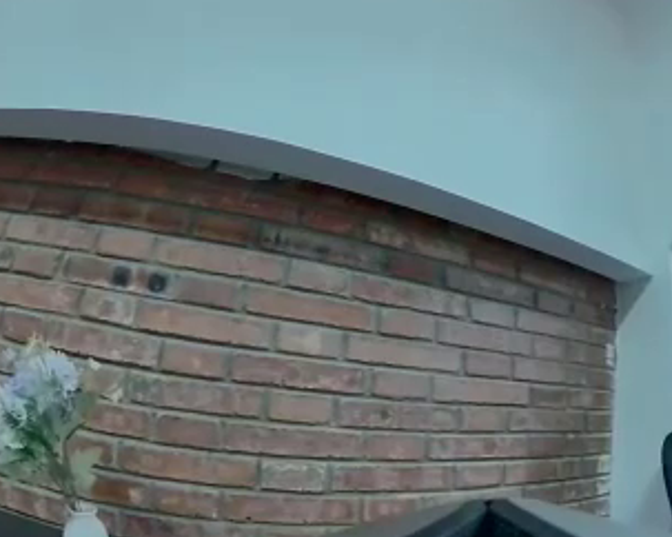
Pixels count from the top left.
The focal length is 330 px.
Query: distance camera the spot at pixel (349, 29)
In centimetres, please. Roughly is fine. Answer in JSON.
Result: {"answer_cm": 65}
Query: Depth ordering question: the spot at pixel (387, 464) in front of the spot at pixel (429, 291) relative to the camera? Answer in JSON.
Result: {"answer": true}
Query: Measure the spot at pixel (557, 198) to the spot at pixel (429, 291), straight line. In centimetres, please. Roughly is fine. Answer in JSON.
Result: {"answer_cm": 34}
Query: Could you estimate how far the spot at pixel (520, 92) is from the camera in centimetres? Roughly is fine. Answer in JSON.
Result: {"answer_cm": 67}
